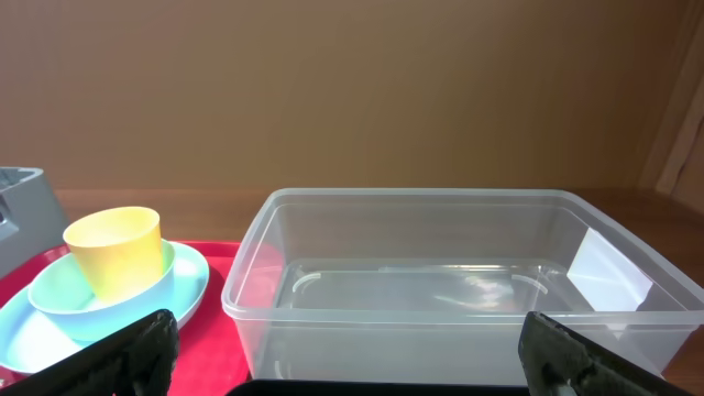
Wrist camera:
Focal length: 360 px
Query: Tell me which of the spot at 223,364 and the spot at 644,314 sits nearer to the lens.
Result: the spot at 644,314
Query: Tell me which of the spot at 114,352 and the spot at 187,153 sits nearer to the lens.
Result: the spot at 114,352
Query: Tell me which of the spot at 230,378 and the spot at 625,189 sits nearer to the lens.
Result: the spot at 230,378
